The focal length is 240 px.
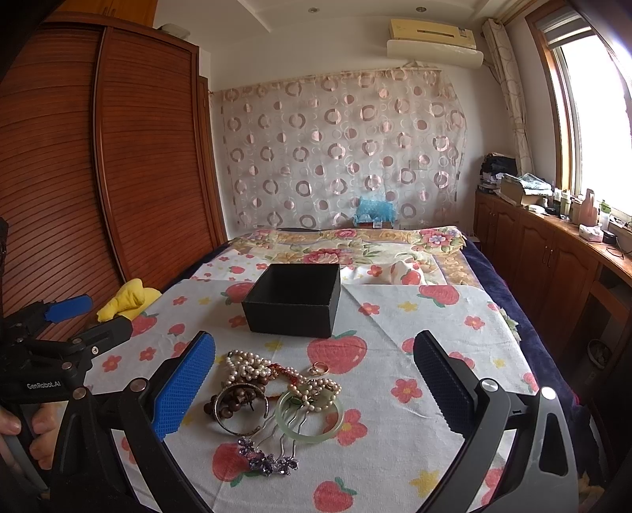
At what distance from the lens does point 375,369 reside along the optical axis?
27.0 cm

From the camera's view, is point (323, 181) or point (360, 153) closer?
point (360, 153)

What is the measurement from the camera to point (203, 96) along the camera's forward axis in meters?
1.670

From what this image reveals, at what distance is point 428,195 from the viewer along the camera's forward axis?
1.918 metres

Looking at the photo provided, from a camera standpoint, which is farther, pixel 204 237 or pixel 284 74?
pixel 284 74

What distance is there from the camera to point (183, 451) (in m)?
0.171

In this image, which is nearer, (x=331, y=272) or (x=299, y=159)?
(x=331, y=272)

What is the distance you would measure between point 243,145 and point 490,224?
231.5 cm

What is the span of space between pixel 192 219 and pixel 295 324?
3.819ft

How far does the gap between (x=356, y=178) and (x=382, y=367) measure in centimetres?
200.2

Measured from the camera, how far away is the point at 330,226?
88.81 inches

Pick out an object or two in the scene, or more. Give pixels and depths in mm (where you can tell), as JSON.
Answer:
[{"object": "floral blanket", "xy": [336, 249], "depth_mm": 1351}, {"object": "small gold ring", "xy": [319, 369]}, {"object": "pearl necklace", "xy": [253, 365]}, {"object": "pale green jade bangle", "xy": [308, 420]}, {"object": "purple flower hair comb", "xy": [273, 462], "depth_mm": 163}, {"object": "metal bangle", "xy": [241, 414]}]

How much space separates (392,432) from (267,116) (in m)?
2.343

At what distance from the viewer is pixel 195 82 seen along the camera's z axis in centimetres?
101.6

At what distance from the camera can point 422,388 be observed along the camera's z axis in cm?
23.1

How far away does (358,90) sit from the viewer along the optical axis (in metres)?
1.659

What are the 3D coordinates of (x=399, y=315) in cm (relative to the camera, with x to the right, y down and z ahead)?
(13.2, 7.7, 35.7)

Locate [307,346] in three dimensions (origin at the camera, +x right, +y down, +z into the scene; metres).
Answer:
(-0.011, 0.110, 0.319)
